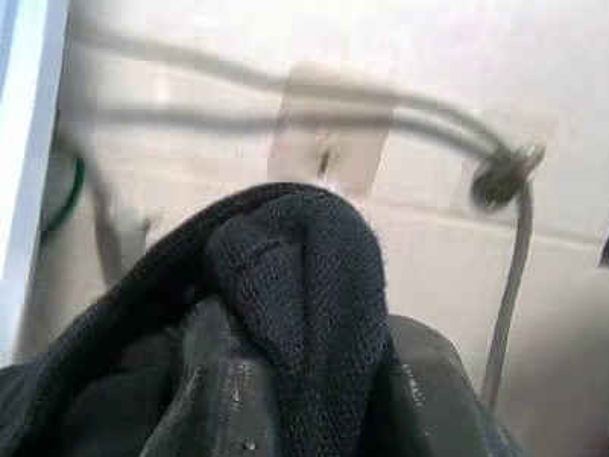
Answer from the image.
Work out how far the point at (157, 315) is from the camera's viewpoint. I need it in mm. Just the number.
110
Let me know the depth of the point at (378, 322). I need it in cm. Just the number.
8.1
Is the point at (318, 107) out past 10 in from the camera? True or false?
True.
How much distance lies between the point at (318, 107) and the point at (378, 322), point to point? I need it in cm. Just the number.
38.3
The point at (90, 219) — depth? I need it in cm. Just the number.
44.5
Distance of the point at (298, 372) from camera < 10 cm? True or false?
True.
